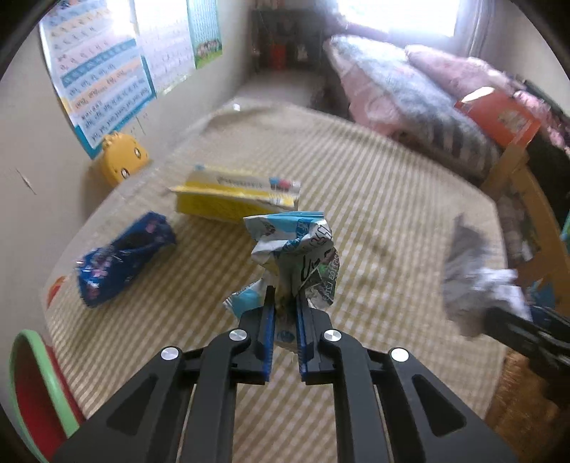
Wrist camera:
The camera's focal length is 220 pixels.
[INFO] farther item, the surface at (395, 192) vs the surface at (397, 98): The surface at (397, 98)
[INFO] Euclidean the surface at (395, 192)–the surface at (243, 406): 285 mm
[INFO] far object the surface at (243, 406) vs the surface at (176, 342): The surface at (176, 342)
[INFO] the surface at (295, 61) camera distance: 1666 mm
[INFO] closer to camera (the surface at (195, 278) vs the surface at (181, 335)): The surface at (181, 335)
